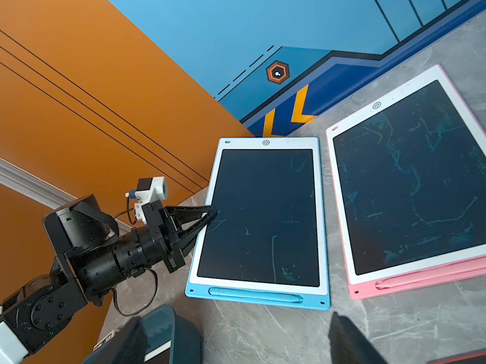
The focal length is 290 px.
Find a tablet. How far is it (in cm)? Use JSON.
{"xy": [260, 254], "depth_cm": 41.3}
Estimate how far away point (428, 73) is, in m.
0.43
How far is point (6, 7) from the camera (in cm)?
51.4
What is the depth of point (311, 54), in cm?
52.1
